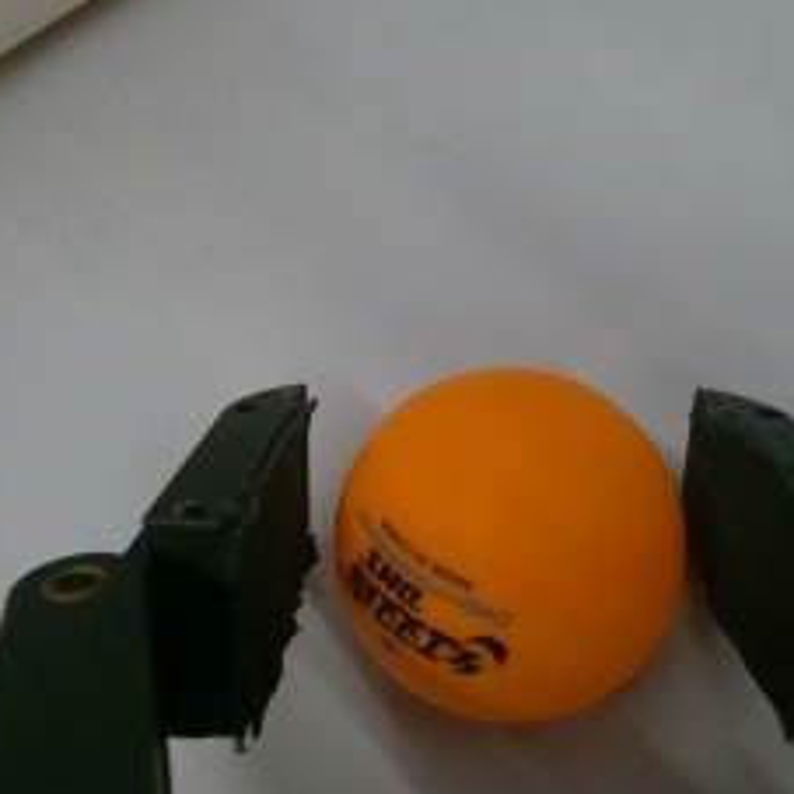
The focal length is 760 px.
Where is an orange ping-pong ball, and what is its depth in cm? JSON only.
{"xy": [505, 543], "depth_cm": 7.3}
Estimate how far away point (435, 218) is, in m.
0.138
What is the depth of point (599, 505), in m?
0.075
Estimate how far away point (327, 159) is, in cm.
14.6
